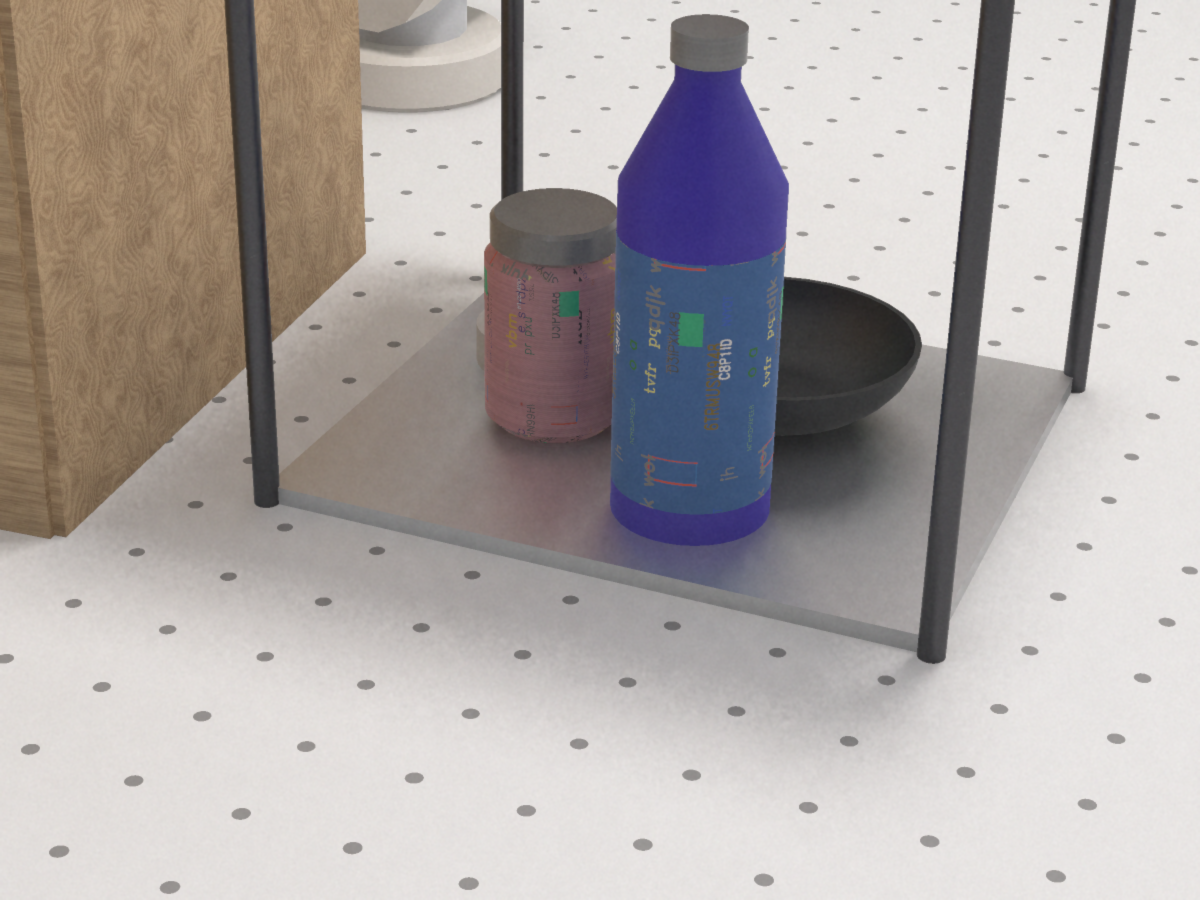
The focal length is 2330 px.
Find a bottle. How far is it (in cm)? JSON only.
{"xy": [698, 302], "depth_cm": 90.9}
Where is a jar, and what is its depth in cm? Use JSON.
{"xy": [550, 314], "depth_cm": 100.2}
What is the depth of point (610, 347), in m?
1.022
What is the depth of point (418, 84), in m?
1.422
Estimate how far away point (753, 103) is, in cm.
145.9
